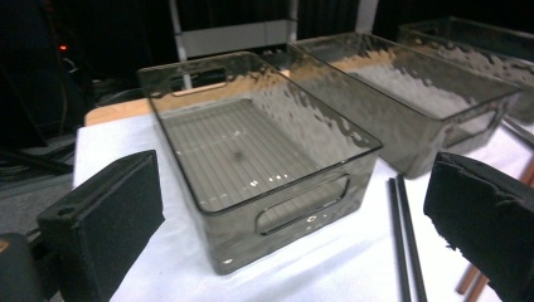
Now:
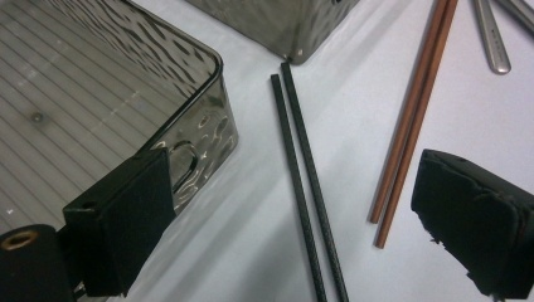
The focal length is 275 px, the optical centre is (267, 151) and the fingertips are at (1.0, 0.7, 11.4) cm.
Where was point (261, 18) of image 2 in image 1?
[392, 144]
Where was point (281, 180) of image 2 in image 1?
[387, 238]
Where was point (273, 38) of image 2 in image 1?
[397, 158]
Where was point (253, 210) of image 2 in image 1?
[361, 251]
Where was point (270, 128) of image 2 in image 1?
[383, 207]
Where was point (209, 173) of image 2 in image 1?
[339, 214]
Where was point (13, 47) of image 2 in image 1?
[235, 120]
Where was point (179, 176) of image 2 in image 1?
[333, 198]
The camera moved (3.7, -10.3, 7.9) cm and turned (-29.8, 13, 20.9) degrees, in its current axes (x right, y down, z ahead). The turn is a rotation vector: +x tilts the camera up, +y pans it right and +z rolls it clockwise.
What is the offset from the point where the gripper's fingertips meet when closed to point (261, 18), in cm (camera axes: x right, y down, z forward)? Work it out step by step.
In image 1: (392, 144)
Lens distortion: small
Without the rotation = (392, 144) rotated by (29.8, -13, -20.9) degrees = (300, -48)
Disparity in y = -48 − 18 = -66 px
Pixels from centre = -48 − 151 = -199 px
Depth = (focal length × move down − pixels from centre × move ahead) / disparity = (275 × (-10.3) − (-199) × 7.9) / (-66) = (-2832.5 − (-1572.1)) / (-66) = -1260.4 / (-66) = 19.1 cm
Right of the camera = (x − centre x) × depth / focal length = (261 − 267) × 19.1 / 275 = -0.4 cm
Down from the camera = (y − centre y) × depth / focal length = (18 − 151) × 19.1 / 275 = -9.2 cm
From the fingertips = (right, down, depth) − fingertips = (-0.4, -9.2, 19.1) − (1.0, 0.7, 11.4) = (-1.4, -9.9, 7.7) cm
Would the fingertips close on that exact spot? no
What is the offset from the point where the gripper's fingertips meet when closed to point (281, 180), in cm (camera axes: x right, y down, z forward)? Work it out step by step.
In image 1: (387, 238)
Lens distortion: small
Without the rotation = (387, 238) rotated by (29.8, -13, -20.9) degrees = (315, 58)
Disparity in y = 58 − 180 = -122 px
Pixels from centre = 58 − 151 = -93 px
Depth = (focal length × move down − pixels from centre × move ahead) / disparity = (275 × (-10.3) − (-93) × 7.9) / (-122) = (-2832.5 − (-734.7)) / (-122) = -2097.8 / (-122) = 17.2 cm
Right of the camera = (x − centre x) × depth / focal length = (281 − 267) × 17.2 / 275 = 0.9 cm
Down from the camera = (y − centre y) × depth / focal length = (180 − 151) × 17.2 / 275 = 1.8 cm
From the fingertips = (right, down, depth) − fingertips = (0.9, 1.8, 17.2) − (1.0, 0.7, 11.4) = (-0.1, 1.1, 5.8) cm
Would the fingertips close on that exact spot? no
